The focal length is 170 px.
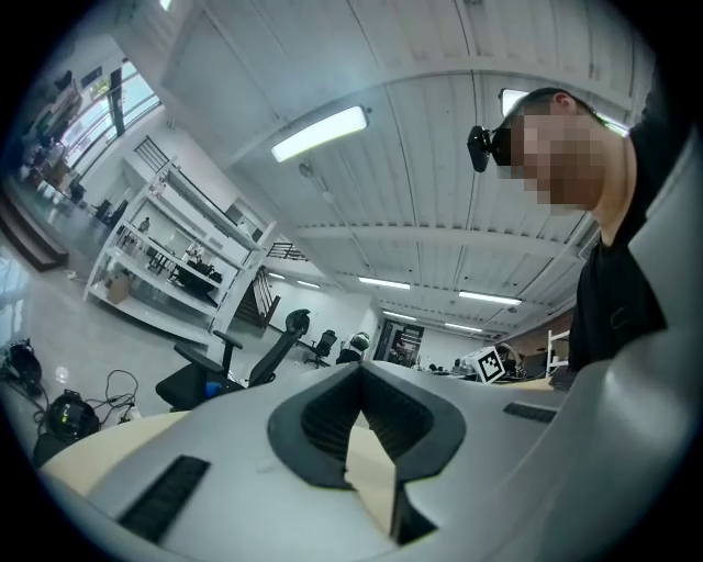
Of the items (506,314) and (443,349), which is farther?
(443,349)

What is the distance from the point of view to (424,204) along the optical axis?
195.3 centimetres

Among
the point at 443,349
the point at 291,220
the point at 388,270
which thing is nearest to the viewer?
the point at 291,220

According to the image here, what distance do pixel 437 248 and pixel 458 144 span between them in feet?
5.596

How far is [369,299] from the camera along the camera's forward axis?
199.06 inches

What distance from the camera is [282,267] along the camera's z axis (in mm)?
5799

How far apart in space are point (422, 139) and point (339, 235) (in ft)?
6.756

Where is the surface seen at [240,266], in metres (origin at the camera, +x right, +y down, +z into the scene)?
(-1.797, -0.189, 2.331)

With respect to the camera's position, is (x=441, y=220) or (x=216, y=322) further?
(x=216, y=322)

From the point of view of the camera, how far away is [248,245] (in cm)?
259.5

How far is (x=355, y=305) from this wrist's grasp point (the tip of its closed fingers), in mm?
5041

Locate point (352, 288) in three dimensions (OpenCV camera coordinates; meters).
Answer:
(-0.052, 0.347, 5.709)

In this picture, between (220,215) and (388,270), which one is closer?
(220,215)

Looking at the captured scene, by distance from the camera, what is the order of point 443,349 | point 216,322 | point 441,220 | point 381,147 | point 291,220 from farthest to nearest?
point 443,349, point 291,220, point 216,322, point 441,220, point 381,147

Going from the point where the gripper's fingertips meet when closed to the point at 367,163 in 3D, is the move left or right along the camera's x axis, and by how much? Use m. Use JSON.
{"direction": "right", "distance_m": 0.153}

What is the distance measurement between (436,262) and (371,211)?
5.187 feet

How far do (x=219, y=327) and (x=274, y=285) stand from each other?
4163 millimetres

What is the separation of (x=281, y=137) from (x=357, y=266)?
3.168 meters

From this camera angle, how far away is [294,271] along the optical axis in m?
5.507

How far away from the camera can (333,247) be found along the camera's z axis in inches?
148.62

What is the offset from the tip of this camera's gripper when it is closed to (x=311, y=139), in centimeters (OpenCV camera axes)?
(-40.5, -135.8, 116.4)

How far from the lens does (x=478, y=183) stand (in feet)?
4.553

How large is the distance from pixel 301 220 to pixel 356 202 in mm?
1423

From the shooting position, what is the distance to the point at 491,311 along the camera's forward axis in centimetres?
369.1

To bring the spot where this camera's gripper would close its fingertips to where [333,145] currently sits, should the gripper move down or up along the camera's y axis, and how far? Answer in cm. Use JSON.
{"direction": "up", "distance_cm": 158.6}

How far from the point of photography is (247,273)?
2700 millimetres

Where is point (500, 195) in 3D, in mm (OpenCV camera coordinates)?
(1623, -912, 1368)
